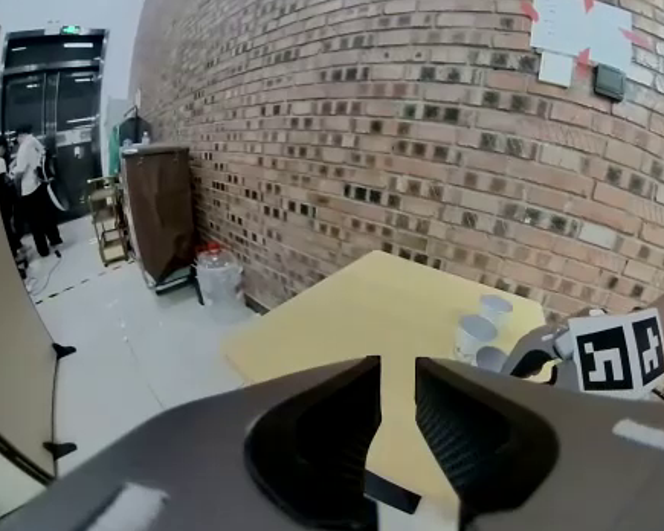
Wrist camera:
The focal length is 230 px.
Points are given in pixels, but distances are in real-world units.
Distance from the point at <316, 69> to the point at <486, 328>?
103.2 centimetres
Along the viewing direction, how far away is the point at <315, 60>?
73.1 centimetres
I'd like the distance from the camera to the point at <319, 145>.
85.4 centimetres
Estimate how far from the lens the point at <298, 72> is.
79.8 centimetres
